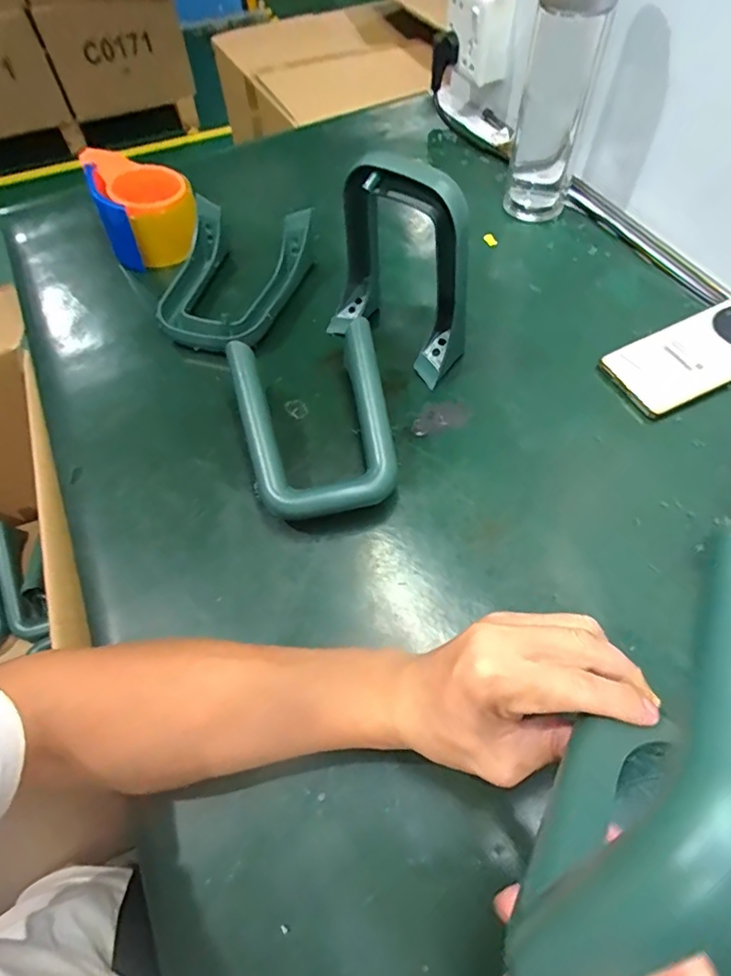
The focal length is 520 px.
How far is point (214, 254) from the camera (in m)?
0.501
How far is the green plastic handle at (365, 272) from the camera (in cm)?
43.8
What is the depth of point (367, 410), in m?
0.391
